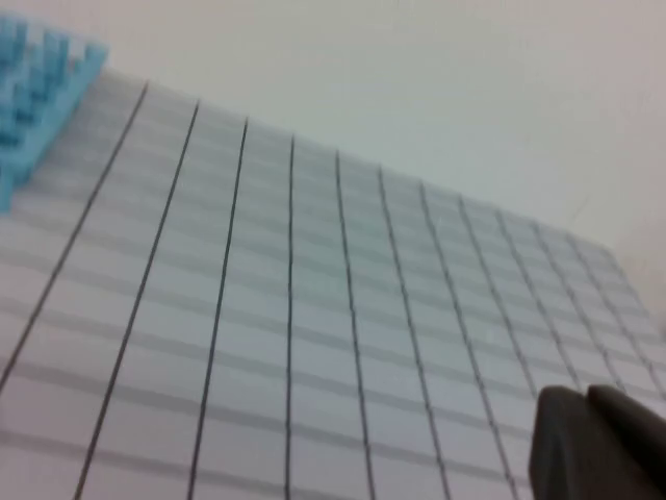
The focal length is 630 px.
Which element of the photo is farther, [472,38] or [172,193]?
[472,38]

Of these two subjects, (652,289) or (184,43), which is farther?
(652,289)

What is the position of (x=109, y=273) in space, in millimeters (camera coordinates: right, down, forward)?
(-131, 9, 386)

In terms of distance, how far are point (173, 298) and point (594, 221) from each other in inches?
20.28

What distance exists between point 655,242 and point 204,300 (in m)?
0.571

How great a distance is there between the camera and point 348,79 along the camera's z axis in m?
0.603

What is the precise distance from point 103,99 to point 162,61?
0.074 m

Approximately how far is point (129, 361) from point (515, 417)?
10.28 inches

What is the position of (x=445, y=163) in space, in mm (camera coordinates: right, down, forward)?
(127, -100, 660)

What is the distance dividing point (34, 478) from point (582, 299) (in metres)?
0.509

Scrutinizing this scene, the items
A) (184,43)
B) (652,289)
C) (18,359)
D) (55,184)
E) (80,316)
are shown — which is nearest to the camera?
(18,359)

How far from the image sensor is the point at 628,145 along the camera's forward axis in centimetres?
65.6

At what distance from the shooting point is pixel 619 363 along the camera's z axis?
551 millimetres

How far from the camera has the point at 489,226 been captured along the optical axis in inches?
25.91

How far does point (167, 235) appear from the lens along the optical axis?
43.6cm

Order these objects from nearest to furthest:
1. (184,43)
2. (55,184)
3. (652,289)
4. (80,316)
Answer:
1. (80,316)
2. (55,184)
3. (184,43)
4. (652,289)

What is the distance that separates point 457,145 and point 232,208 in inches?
10.66

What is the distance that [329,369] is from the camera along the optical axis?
1.304 ft

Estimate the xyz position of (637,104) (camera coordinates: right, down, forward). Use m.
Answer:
(0.309, -0.152, 0.627)

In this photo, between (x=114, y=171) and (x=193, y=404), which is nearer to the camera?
(x=193, y=404)

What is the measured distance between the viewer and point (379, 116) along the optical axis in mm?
626

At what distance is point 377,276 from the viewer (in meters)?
0.502

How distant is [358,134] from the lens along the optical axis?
2.089 feet
